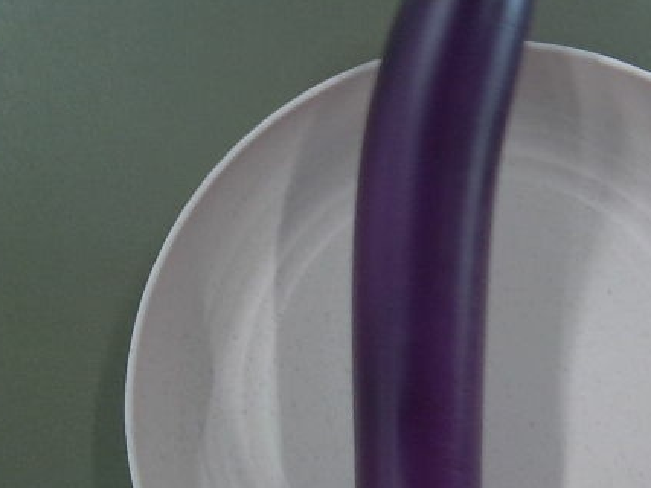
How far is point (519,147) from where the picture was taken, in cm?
24.1 cm

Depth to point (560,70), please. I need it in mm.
228 mm

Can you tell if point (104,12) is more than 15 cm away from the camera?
yes

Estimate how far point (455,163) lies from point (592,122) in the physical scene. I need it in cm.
5.2 cm

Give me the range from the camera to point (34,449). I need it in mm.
261 mm

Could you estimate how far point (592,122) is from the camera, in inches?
9.1 in

